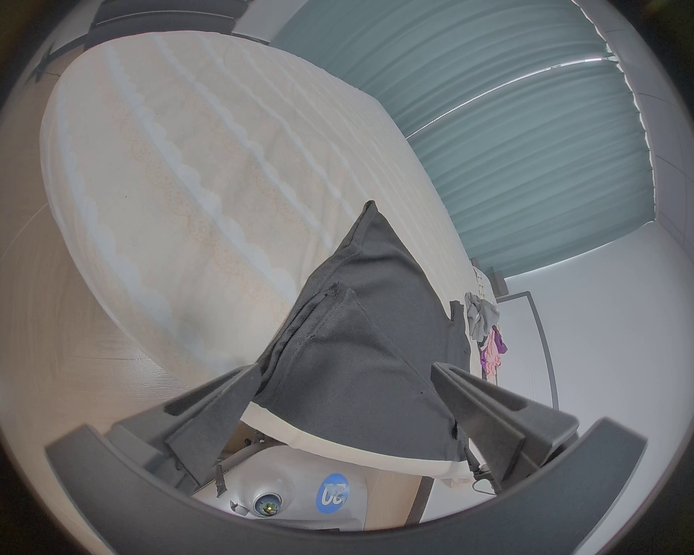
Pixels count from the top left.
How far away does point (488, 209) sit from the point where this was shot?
1.373m
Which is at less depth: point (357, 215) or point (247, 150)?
Point (247, 150)
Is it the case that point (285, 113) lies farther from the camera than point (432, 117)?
Nope
